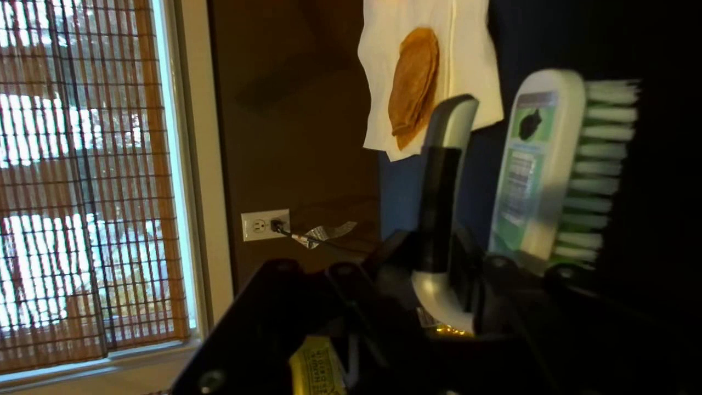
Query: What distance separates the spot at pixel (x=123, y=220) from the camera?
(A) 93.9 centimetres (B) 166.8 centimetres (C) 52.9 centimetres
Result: A
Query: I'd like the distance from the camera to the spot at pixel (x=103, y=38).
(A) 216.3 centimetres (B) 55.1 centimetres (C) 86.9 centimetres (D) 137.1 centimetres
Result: C
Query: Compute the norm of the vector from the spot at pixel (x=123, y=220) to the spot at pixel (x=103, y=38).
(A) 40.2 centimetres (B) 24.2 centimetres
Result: A
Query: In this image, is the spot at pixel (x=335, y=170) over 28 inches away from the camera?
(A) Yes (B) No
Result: A
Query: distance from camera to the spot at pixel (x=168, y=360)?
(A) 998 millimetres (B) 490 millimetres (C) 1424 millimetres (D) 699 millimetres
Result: A
